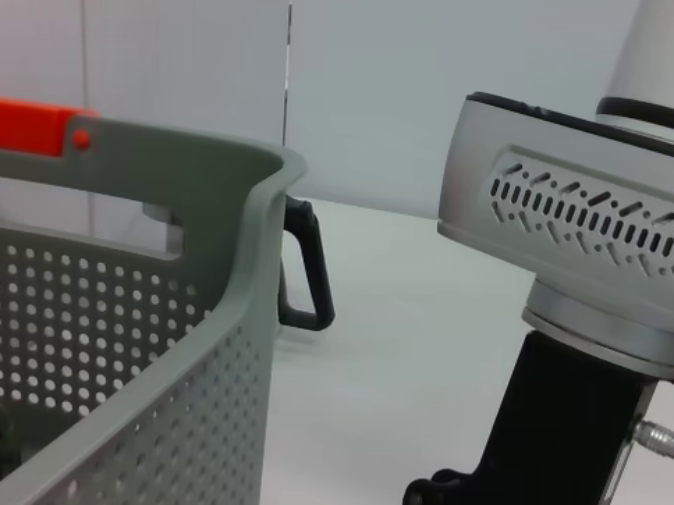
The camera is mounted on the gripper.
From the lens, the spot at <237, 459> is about 0.333 m away.
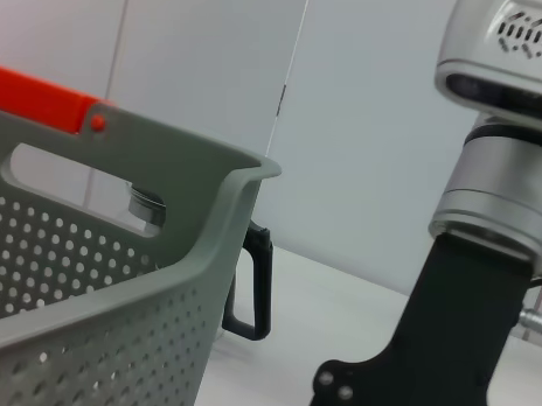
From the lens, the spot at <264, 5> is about 0.796 m away.
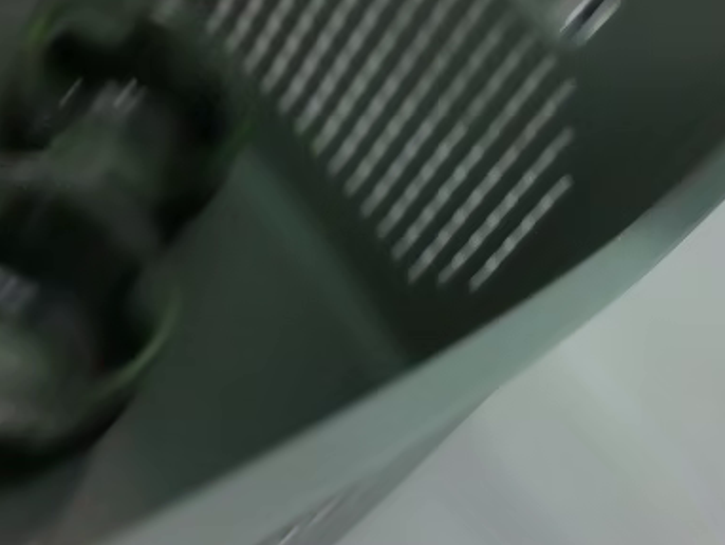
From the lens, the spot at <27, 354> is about 0.326 m away.
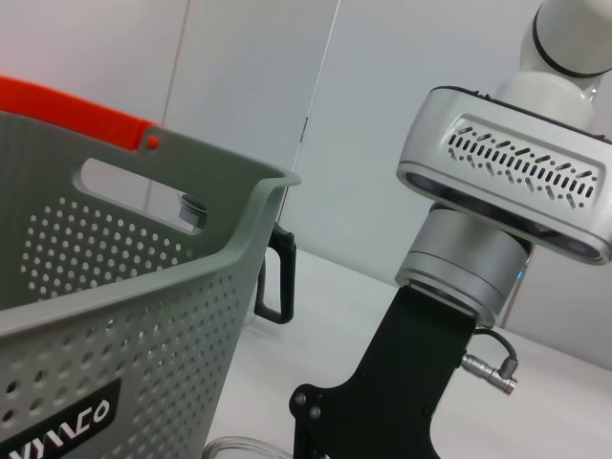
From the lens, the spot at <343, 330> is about 0.663 m away.
